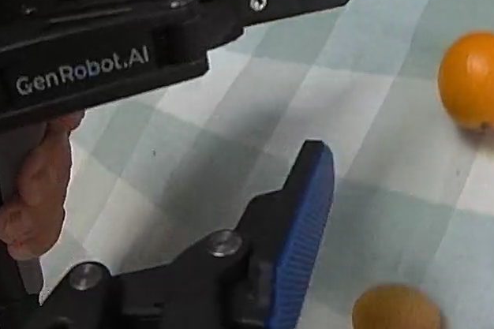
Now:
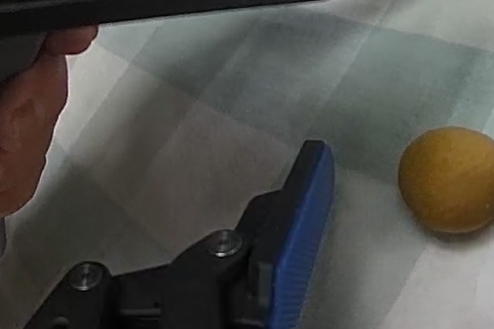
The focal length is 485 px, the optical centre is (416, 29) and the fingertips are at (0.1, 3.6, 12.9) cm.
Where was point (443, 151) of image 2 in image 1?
[387, 306]
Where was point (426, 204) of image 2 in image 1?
out of view
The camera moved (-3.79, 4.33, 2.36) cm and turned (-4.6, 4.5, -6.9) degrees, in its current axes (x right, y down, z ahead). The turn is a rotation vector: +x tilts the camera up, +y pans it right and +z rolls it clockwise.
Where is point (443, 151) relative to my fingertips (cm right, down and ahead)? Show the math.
In image 1: (387, 306)
Lens distortion: too large to triangulate
Estimated depth: about 11.0 cm
Right of the camera = (x - centre x) * depth / focal length = (443 - 416) * 11.0 / 485 = 0.6 cm
Down from the camera = (y - centre y) * depth / focal length = (151 - 29) * 11.0 / 485 = 2.8 cm
Offset = (right, down, depth) - fingertips = (0.6, 2.8, 11.0) - (0.1, 3.6, 12.9) = (0.5, -0.8, -1.9) cm
Between the fingers? maybe
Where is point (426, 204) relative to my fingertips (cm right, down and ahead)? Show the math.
In image 1: out of view, so can't triangulate
Estimated depth: about 10.7 cm
Right of the camera: about 0.2 cm
Down from the camera: about 4.1 cm
Offset = (right, down, depth) - fingertips = (0.2, 4.1, 10.7) - (0.1, 3.6, 12.9) = (0.1, 0.5, -2.2) cm
Between the fingers? yes
